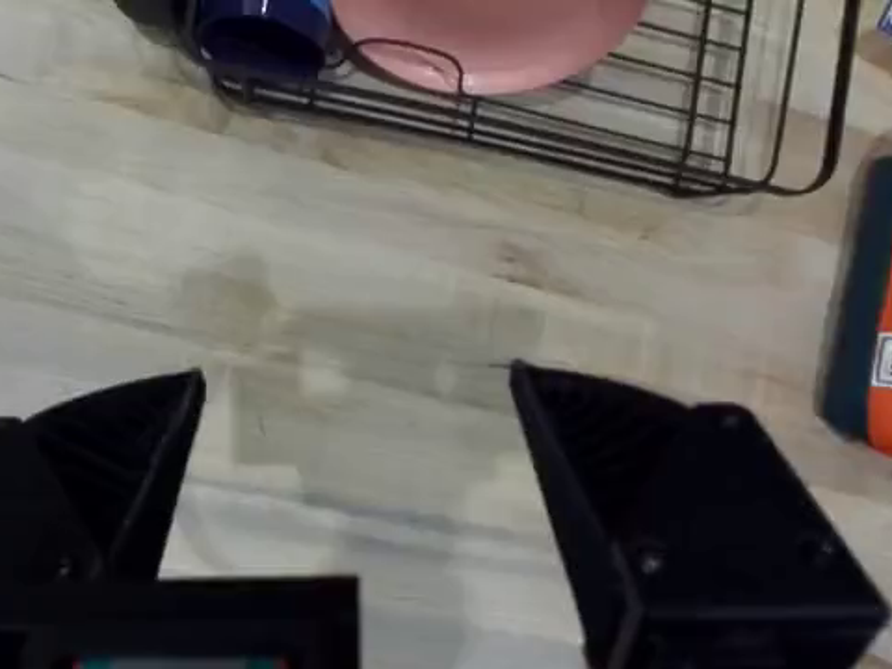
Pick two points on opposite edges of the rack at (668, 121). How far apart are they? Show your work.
Real span ≈ 38.4 cm
Opposite edges: (223, 98), (846, 98)
Span in the image = 846 - 223 = 623 px
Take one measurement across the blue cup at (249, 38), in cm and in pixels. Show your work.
Real span ≈ 7.6 cm
Opposite edges: (196, 38), (327, 38)
Span in the image = 327 - 196 = 131 px
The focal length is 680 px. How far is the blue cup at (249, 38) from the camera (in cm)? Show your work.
Depth = focal length * real span / span in the image = 680 * 7.6 / 131 = 39.5 cm
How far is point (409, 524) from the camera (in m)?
0.46
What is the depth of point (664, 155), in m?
0.48
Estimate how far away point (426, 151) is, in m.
0.46
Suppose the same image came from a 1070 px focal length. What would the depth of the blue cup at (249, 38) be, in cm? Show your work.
Depth = focal length * real span / span in the image = 1070 * 7.6 / 131 = 62.1 cm
